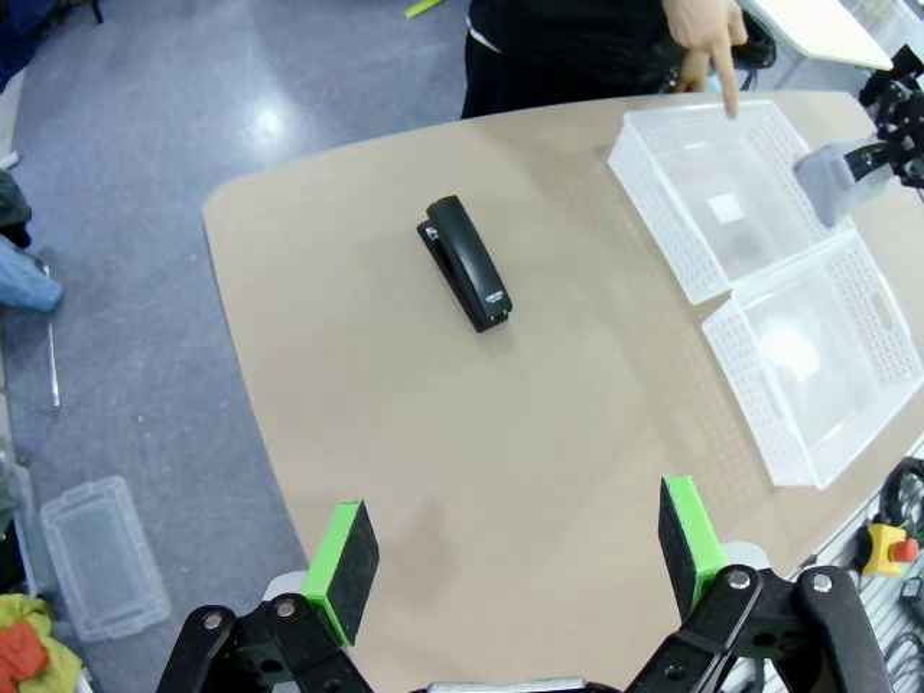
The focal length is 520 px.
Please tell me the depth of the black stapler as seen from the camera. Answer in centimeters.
43.6
